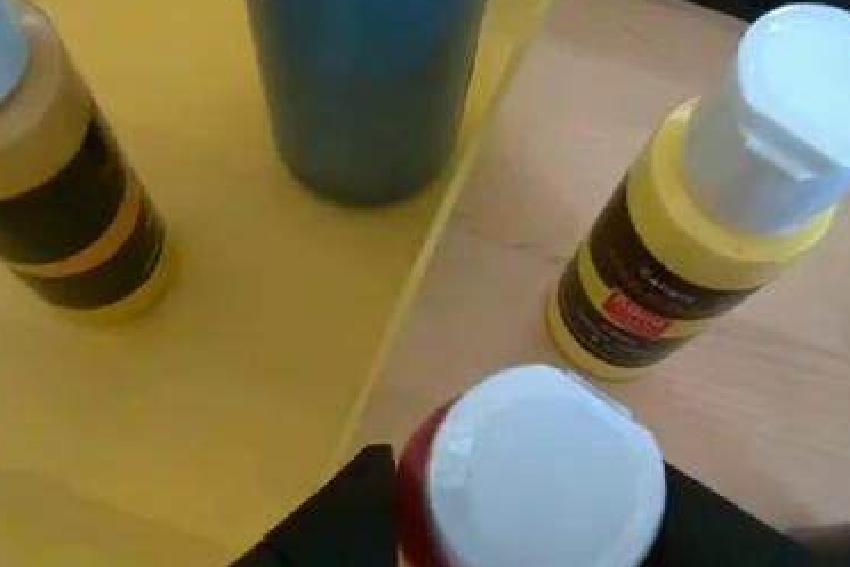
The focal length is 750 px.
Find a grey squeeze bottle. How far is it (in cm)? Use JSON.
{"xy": [366, 51], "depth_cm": 13.9}
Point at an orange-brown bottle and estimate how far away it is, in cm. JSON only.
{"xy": [1, 131], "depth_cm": 11.1}
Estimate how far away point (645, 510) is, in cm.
8.1
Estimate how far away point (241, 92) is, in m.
0.204
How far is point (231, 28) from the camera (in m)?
0.210
